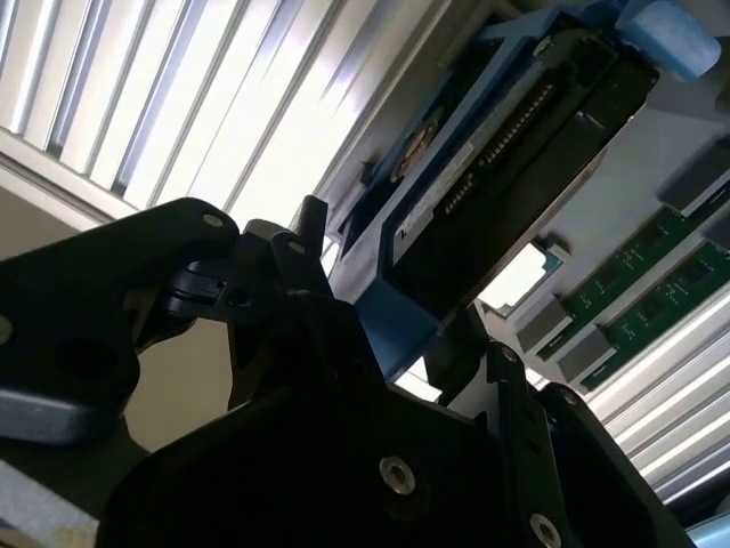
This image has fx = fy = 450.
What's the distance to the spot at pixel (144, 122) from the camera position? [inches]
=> Close to 9.8 inches.
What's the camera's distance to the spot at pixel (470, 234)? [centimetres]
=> 10.3 centimetres, roughly.
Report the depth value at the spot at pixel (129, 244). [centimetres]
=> The spot at pixel (129, 244) sits about 8.4 centimetres away.
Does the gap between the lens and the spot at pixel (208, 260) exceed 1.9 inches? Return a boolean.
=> true
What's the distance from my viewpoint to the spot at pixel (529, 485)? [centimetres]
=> I'd estimate 7.3 centimetres.
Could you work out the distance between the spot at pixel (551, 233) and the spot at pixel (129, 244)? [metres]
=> My estimate is 0.227 metres.
